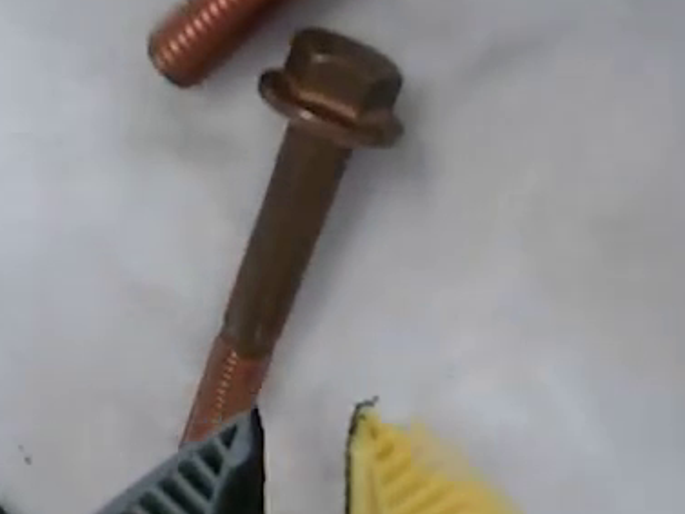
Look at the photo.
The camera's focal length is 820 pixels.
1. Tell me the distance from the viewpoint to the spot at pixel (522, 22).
Around 12.3 cm
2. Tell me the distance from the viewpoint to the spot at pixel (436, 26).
Around 12.3 cm
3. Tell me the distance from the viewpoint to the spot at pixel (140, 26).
Around 12.3 cm
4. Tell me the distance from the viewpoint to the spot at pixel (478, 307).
Around 13.9 cm
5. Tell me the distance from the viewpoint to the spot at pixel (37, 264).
Around 13.7 cm
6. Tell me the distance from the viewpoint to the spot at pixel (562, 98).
Around 12.8 cm
